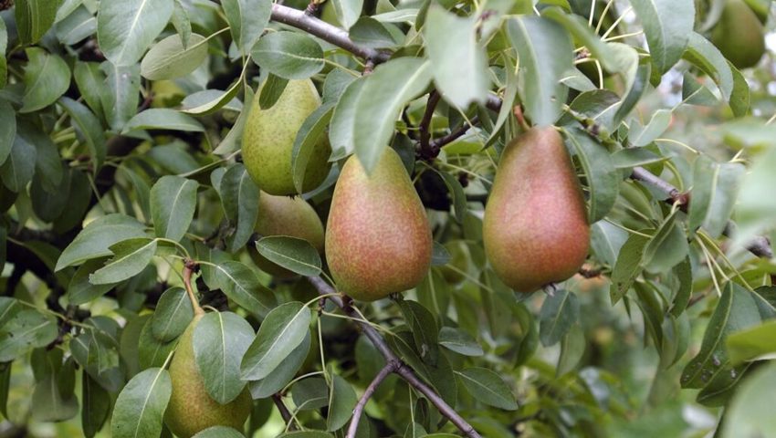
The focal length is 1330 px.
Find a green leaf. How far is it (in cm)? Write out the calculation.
Location: (385, 104)
Edge pixels: (358, 157), (411, 57)
Span in the image = sqrt((411 - 358)^2 + (157 - 57)^2) = 113 px
Physical span ≈ 5.7 cm
Distance = focal length * physical span / span in the image = 1330 * 5.7 / 113 = 67.1 cm
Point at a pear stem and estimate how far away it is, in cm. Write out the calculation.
Location: (188, 284)
Edge pixels: (187, 258), (196, 314)
Span in the image = sqrt((196 - 187)^2 + (314 - 258)^2) = 57 px
Physical span ≈ 3.8 cm
Distance = focal length * physical span / span in the image = 1330 * 3.8 / 57 = 88.7 cm
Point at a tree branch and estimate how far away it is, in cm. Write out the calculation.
Location: (684, 202)
Edge pixels: (634, 169), (771, 255)
Span in the image = sqrt((771 - 634)^2 + (255 - 169)^2) = 162 px
Physical span ≈ 10.1 cm
Distance = focal length * physical span / span in the image = 1330 * 10.1 / 162 = 82.9 cm
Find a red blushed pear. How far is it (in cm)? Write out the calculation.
Location: (536, 214)
Edge pixels: (534, 289), (538, 129)
Span in the image = sqrt((538 - 534)^2 + (289 - 129)^2) = 160 px
Physical span ≈ 9.1 cm
Distance = focal length * physical span / span in the image = 1330 * 9.1 / 160 = 75.6 cm
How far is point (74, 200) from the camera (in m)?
1.091
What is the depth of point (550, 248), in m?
0.737
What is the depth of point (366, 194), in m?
0.785
